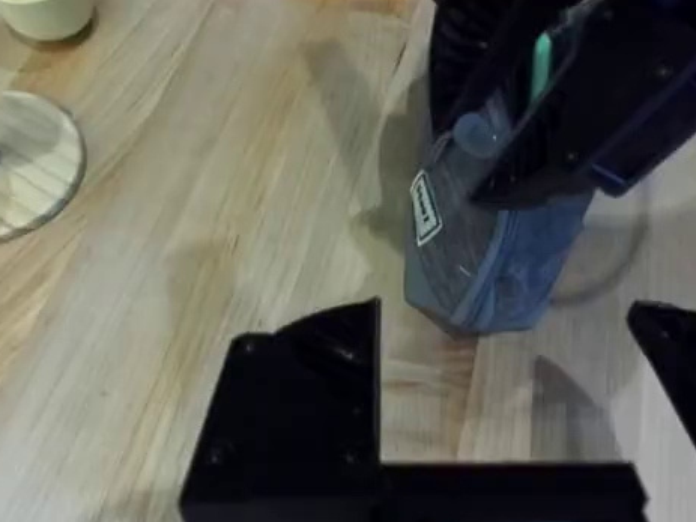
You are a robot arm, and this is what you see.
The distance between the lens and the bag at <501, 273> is 25.5cm.
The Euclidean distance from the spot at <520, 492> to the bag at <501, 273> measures 16.7cm.
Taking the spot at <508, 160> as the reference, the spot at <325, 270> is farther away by 10.6cm.
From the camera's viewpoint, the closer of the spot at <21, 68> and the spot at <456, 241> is the spot at <456, 241>.
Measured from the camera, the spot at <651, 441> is 27.4cm away.
